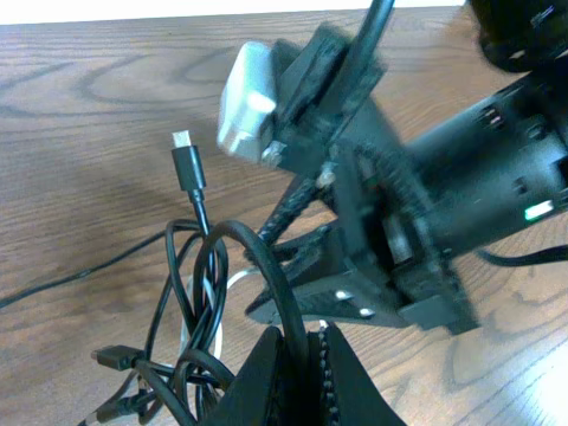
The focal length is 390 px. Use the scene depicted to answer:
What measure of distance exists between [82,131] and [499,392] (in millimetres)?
538

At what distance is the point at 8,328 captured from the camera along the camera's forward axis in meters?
0.308

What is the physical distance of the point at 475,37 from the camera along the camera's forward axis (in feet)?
2.615

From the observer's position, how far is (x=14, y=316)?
12.30 inches

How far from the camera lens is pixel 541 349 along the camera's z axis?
0.470m

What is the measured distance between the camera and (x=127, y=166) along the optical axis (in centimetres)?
40.3

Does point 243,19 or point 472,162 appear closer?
point 472,162

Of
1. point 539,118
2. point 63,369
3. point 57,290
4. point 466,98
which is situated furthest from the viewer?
point 466,98

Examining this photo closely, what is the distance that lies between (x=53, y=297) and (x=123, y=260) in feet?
0.200

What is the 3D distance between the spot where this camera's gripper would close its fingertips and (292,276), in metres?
0.071

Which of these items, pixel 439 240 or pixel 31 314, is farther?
pixel 31 314

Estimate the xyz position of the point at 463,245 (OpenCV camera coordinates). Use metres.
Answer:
(0.072, 0.013, 0.150)

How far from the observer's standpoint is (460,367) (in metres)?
0.422

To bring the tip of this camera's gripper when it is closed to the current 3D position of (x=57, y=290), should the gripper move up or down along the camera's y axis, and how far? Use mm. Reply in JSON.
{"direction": "down", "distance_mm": 31}

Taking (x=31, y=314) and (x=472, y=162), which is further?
(x=31, y=314)

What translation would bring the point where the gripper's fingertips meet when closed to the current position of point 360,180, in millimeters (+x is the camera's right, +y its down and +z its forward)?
(27, -47, 58)

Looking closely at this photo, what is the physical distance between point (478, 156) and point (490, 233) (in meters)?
0.031

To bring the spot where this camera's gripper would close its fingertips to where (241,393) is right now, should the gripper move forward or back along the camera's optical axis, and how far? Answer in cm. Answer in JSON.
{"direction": "back", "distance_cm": 3.2}

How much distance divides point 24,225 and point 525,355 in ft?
1.853

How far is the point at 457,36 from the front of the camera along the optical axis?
77.3cm

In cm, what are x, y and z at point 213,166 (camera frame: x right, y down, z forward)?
(-7.9, -5.3, 43.8)

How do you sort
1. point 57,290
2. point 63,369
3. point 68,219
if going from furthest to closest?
point 68,219 → point 57,290 → point 63,369

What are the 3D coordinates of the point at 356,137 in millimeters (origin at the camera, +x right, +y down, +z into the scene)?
(25, -26, 132)

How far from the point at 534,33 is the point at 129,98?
1.371 ft

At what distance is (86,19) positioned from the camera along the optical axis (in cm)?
47.1

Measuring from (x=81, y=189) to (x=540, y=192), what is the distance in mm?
376

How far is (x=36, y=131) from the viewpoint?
15.29 inches
